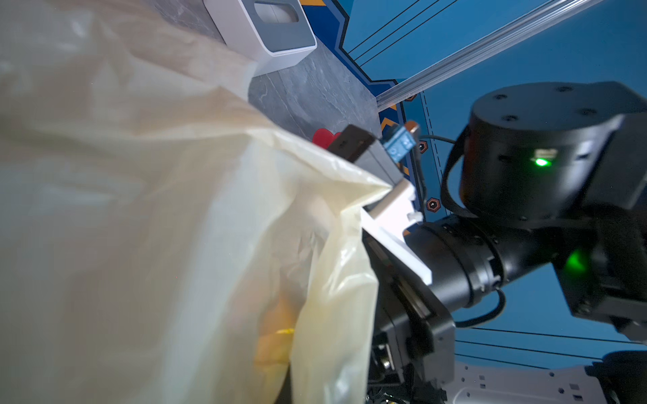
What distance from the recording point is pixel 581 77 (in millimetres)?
577

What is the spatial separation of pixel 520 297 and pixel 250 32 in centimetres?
83.1

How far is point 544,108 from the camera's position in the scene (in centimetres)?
11.9

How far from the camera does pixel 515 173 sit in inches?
4.78

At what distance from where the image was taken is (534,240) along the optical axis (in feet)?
0.504

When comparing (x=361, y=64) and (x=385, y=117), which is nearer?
(x=361, y=64)

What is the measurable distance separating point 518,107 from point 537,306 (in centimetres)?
70.5

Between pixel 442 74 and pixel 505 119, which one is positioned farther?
pixel 442 74

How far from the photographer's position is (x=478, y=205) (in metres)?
0.145

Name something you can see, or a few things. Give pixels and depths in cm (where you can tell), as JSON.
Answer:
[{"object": "bag film", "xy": [140, 209]}, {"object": "white-and-grey box", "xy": [273, 27], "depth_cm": 35.9}]

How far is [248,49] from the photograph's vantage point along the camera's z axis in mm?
341

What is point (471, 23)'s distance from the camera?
25.19 inches

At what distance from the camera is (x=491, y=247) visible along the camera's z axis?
15.2cm

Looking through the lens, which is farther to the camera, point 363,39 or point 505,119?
point 363,39

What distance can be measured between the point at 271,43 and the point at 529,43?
0.768 meters

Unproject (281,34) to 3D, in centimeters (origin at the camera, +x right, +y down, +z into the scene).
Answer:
(-5.5, -25.3, 37.4)

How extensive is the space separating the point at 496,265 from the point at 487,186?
0.056 meters

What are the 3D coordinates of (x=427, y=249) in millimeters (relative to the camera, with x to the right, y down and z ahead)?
(78, 33, 156)
